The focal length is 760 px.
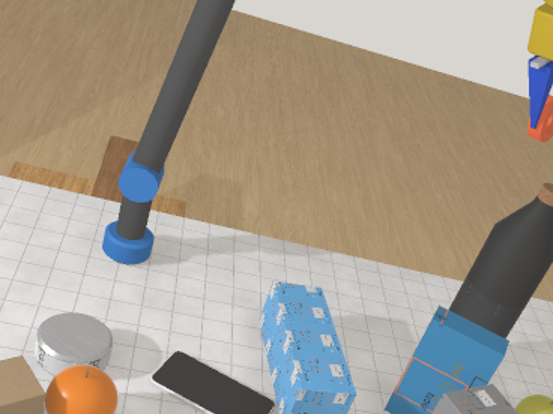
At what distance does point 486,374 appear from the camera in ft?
2.882

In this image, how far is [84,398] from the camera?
760 mm

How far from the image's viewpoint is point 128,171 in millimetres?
997

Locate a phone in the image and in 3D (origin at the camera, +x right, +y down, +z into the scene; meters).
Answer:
(209, 390), at (-0.080, 0.221, 0.892)

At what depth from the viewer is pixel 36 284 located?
981mm

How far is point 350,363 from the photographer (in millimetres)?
1022

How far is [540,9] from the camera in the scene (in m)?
0.861

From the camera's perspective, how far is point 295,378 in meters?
0.867
